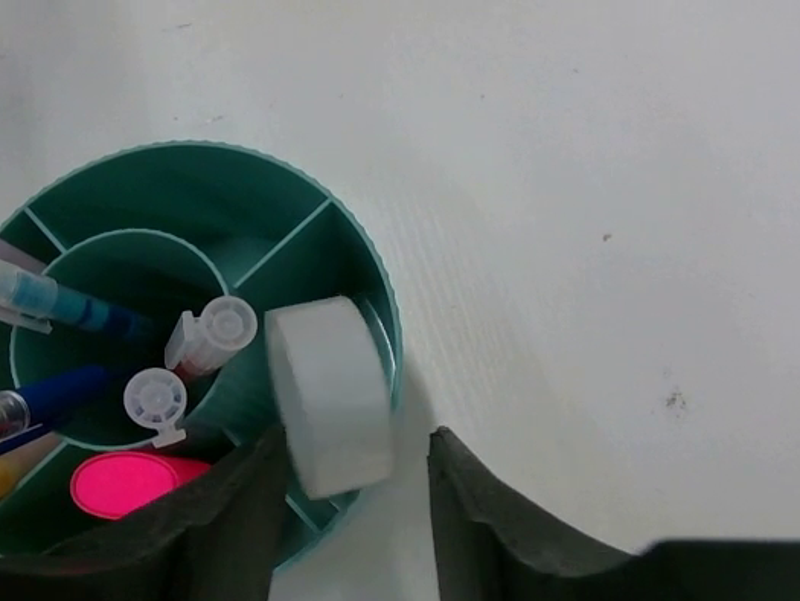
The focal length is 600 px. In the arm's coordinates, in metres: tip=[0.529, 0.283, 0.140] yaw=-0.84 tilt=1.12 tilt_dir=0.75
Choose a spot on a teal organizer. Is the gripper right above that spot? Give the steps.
Teal organizer: at (282, 244)
Going straight down, the gripper lands at: (355, 438)
Offset right in the picture ~ -0.025 m
Offset up in the picture ~ 0.062 m
Picture right, in the arm's axes = (cos(yaw), sin(yaw)) = (cos(-0.84), sin(-0.84)) = (0.667, -0.745)
Picture up, in the arm's axes = (-sin(yaw), cos(yaw)) = (0.745, 0.667)
Move = offset right * picture right + offset up * picture up = -0.025 * (0.667, -0.745) + 0.062 * (0.745, 0.667) = (0.030, 0.060) m
Target = tip + move = (0.529, 0.283) + (0.030, 0.060) = (0.559, 0.343) m
Distance to move = sqrt(0.030**2 + 0.060**2) = 0.067 m
Lined up (within 0.02 m)? 0.067 >= 0.02, so no
